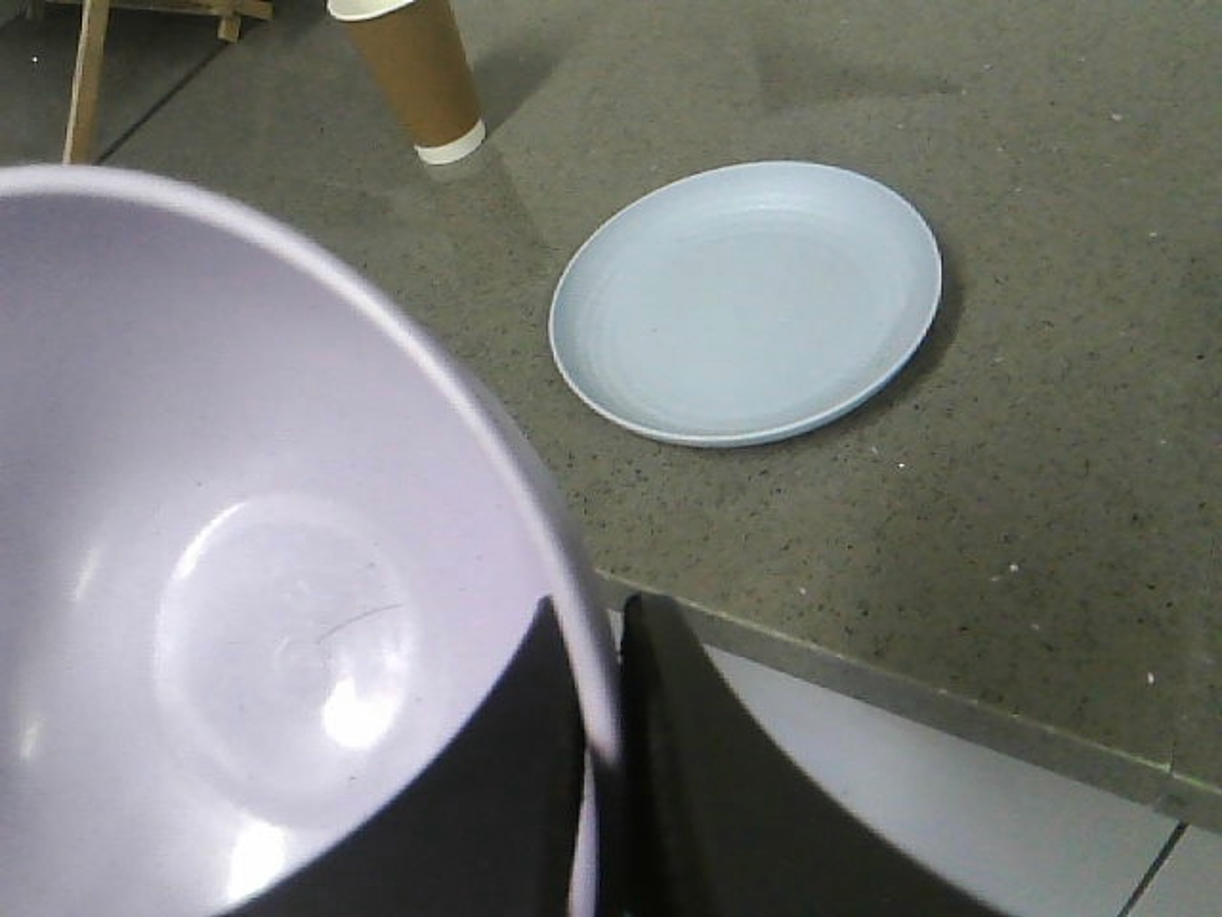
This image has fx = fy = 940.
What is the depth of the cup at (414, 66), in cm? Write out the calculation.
Actual size ~ 6.6 cm
Endpoints: (383, 87), (460, 38)
Apparent size = sqrt((460 - 383)**2 + (87 - 38)**2) = 91 px
Distance from the camera = focal length * actual size / apparent size = 940 * 6.6 / 91 = 68.2 cm
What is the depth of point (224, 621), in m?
0.159
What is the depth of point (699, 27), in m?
0.777
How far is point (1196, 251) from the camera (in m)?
0.499
